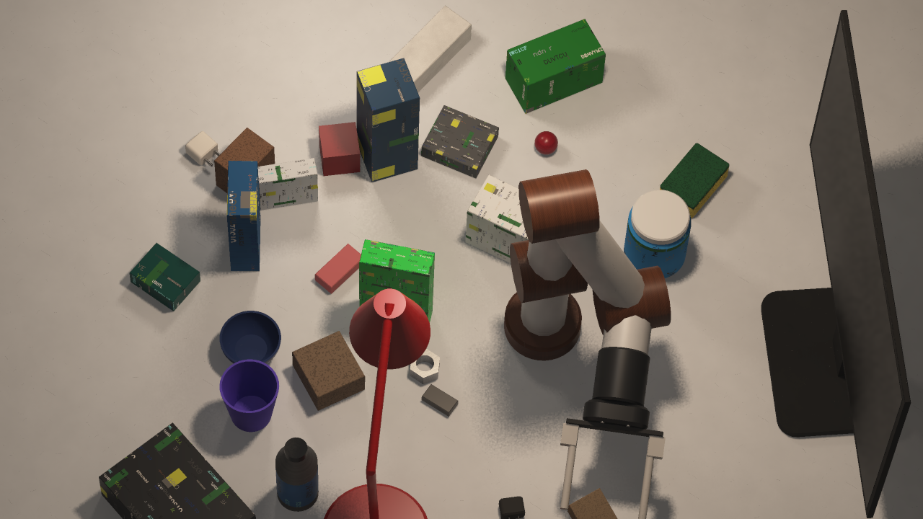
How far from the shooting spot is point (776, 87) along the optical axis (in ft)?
15.819

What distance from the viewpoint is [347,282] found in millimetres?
4656

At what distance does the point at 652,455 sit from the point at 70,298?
0.841m

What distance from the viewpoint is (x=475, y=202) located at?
181.71 inches

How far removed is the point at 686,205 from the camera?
459.8cm

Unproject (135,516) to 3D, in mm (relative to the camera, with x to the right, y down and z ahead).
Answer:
(-427, 336, 4420)

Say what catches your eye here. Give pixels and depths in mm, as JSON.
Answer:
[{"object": "cup", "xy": [249, 393], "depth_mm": 4563}, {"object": "box", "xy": [288, 184], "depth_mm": 4655}]

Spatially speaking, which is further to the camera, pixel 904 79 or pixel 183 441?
pixel 904 79

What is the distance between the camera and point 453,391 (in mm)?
4582

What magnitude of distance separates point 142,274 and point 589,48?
0.706m

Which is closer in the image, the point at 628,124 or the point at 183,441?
the point at 183,441

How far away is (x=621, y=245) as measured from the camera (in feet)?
15.403

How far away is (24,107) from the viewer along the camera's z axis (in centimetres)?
477.4

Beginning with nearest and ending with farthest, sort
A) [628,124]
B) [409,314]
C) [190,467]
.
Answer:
1. [409,314]
2. [190,467]
3. [628,124]

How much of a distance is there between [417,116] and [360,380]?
1.222 ft

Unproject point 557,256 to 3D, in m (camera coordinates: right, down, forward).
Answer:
(0.124, -0.004, 4.366)

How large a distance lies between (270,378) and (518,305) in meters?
0.359

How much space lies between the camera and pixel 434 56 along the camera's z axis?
4.782 metres
